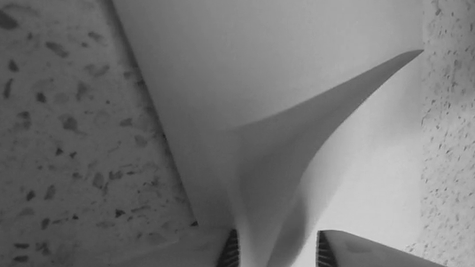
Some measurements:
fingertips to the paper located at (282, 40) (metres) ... 0.055
